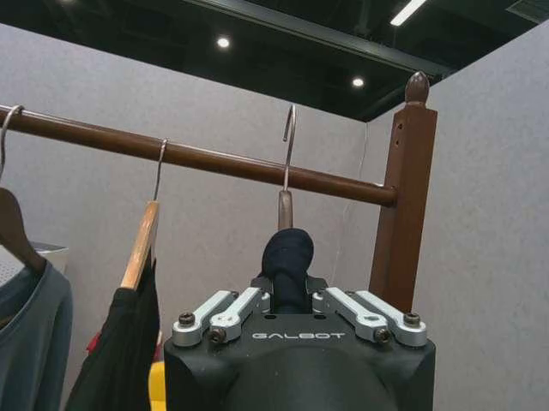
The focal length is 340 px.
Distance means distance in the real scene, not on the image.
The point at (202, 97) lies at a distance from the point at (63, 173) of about 45cm.
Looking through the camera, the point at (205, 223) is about 101cm away.
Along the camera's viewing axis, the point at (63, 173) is 95cm out.
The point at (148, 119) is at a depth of 99cm.
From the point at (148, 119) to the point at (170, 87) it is 12cm.
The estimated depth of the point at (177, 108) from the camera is 100cm.
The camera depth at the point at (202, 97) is 102cm.
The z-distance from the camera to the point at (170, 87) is 100cm.
